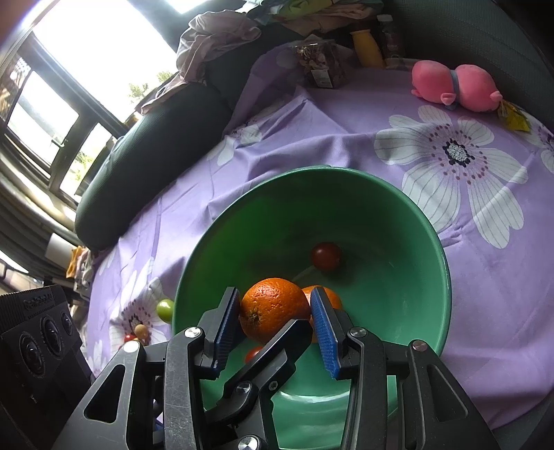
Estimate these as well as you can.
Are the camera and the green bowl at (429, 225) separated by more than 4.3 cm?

yes

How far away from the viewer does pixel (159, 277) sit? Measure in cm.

about 29.2 cm

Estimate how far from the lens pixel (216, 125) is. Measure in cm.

about 50.0 cm

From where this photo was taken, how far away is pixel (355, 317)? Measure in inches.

about 6.4 in

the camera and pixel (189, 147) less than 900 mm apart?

yes

